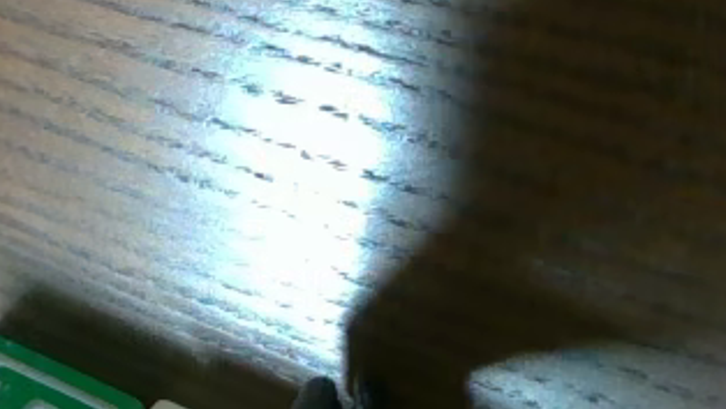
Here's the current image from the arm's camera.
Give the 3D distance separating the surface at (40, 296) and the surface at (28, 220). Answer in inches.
0.5

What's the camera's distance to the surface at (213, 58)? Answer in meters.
0.088

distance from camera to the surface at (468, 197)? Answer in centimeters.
8.7

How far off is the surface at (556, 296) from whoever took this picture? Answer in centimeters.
8.9

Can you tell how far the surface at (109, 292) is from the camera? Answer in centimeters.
11.1

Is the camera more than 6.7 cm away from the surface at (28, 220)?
Yes

